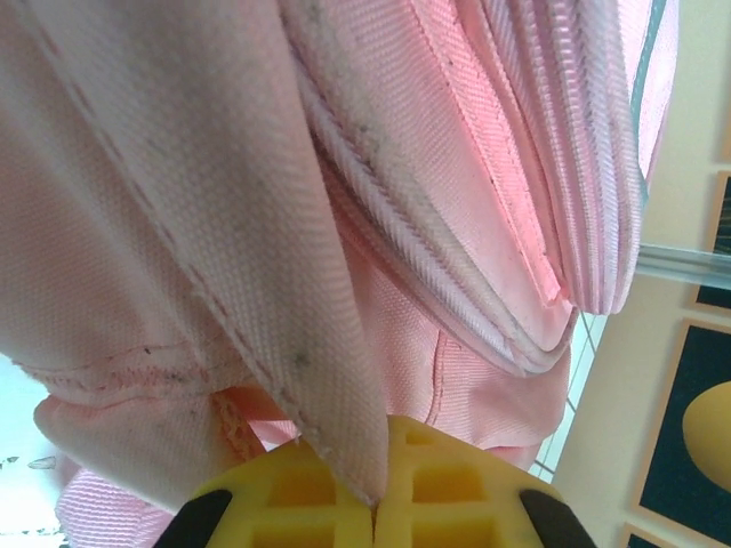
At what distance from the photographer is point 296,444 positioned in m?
0.076

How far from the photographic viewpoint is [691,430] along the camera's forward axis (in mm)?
693

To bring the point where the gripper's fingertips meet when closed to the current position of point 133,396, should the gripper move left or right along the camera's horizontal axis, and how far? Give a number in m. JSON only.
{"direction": "left", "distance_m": 0.052}

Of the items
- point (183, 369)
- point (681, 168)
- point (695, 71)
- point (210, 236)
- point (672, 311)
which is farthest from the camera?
point (672, 311)

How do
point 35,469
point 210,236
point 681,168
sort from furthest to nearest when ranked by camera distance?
1. point 681,168
2. point 35,469
3. point 210,236

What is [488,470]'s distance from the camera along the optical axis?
0.069 meters

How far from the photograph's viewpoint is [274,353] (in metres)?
0.071

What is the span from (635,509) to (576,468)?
0.093 meters

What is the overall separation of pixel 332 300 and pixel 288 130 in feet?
0.085

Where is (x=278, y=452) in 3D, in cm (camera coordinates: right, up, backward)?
(-1.4, -2.9, -7.4)

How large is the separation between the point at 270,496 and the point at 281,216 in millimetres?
40

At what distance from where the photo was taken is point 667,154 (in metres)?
0.593

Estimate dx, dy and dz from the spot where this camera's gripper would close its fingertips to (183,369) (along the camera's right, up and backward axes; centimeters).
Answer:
(-4.0, 1.4, -0.3)

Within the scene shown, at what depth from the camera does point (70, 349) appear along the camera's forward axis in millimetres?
102

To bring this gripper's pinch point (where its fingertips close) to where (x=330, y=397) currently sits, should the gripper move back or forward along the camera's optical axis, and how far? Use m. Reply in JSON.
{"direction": "back", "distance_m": 0.023}

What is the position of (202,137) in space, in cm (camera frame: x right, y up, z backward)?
(-2.2, 1.9, -6.1)

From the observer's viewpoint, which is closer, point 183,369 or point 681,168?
point 183,369

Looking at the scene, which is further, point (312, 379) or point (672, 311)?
point (672, 311)

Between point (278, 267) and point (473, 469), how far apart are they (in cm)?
4.3

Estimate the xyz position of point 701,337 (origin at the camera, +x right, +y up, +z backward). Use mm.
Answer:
(562, -101, -743)

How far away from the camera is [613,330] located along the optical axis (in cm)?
79.5

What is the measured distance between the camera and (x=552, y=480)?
69.4 cm

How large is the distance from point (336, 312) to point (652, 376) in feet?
2.776

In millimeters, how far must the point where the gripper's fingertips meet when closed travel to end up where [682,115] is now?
621

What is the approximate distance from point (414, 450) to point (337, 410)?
0.016 m

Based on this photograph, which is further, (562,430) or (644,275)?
(644,275)

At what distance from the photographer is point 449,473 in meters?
0.071
